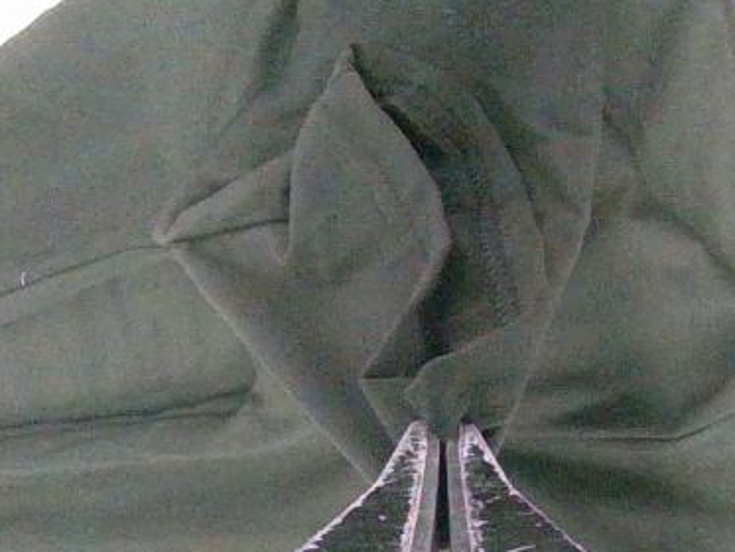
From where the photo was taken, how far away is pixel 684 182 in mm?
230

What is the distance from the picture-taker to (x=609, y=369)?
0.248 m

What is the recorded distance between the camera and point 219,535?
0.347m

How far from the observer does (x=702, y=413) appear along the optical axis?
0.228 m

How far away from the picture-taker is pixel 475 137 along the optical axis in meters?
0.230

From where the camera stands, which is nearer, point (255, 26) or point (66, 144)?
point (255, 26)

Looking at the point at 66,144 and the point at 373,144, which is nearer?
the point at 373,144

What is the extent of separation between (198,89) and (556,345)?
0.159 metres

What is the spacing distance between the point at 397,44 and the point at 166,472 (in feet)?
0.700

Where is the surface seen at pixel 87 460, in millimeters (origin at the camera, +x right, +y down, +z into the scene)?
(-131, 86, 368)

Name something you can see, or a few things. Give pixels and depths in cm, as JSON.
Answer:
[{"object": "black cloth", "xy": [50, 308], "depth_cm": 36.4}]

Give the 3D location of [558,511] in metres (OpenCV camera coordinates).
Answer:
(0.067, 0.082, 0.263)

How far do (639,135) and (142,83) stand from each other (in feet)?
0.616

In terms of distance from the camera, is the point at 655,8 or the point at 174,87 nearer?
the point at 655,8

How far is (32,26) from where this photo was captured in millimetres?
337

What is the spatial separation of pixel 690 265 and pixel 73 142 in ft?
0.816

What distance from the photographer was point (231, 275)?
0.851 feet

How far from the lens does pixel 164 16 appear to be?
30.2 centimetres
